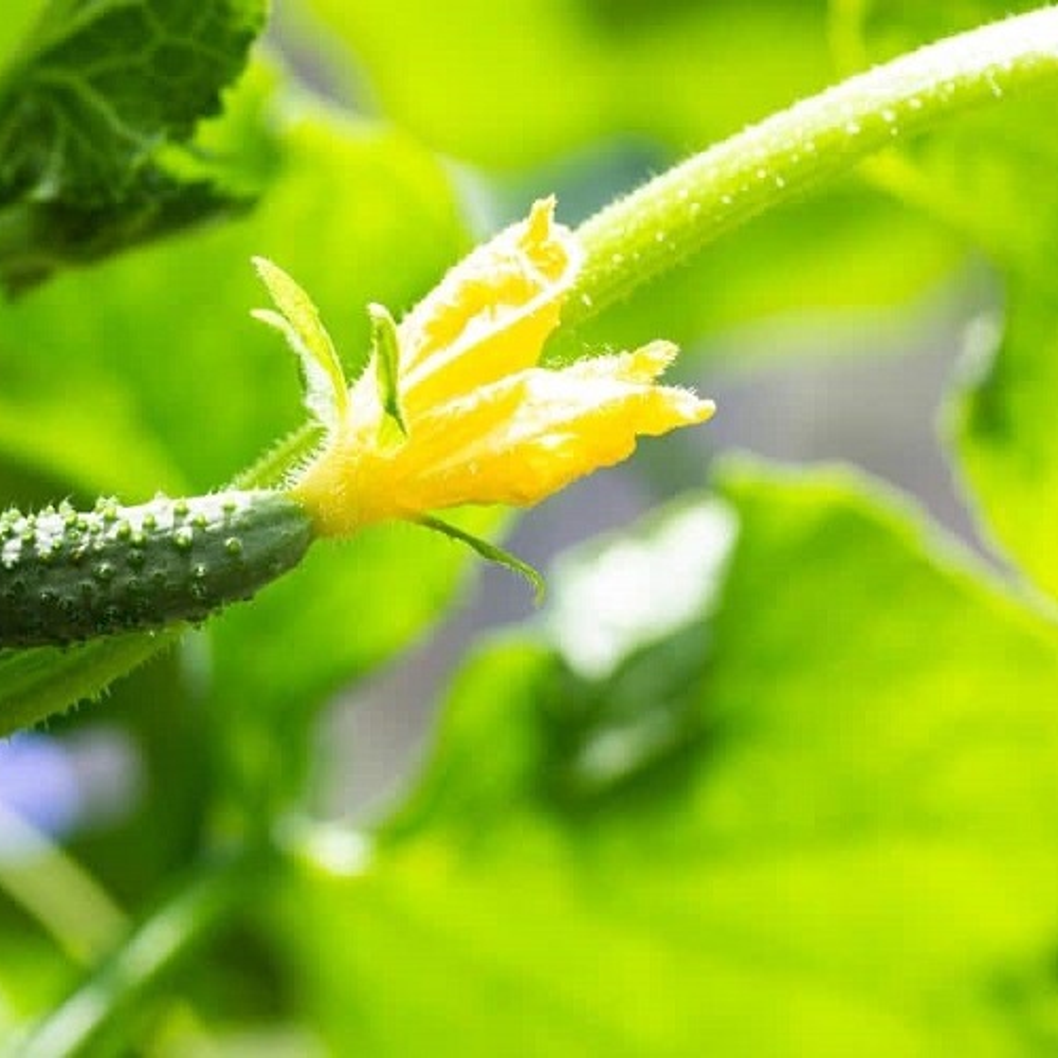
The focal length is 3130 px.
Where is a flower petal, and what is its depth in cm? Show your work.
Position in the image: (549, 432)
Opposite edges: (396, 487), (688, 390)
Apparent size = sqrt((688 - 396)^2 + (487 - 390)^2) = 308 px
Actual size ≈ 2.7 cm
Depth = focal length * actual size / apparent size = 3130 * 2.7 / 308 = 27.4 cm
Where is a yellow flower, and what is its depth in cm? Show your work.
Position in the image: (472, 390)
Opposite edges: (324, 424), (671, 348)
Apparent size = sqrt((671 - 324)^2 + (424 - 348)^2) = 355 px
Actual size ≈ 3.2 cm
Depth = focal length * actual size / apparent size = 3130 * 3.2 / 355 = 28.2 cm
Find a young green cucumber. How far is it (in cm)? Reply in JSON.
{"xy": [89, 568], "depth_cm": 27.3}
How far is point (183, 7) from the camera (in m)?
0.351
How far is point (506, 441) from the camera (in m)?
0.276
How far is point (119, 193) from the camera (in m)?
0.359
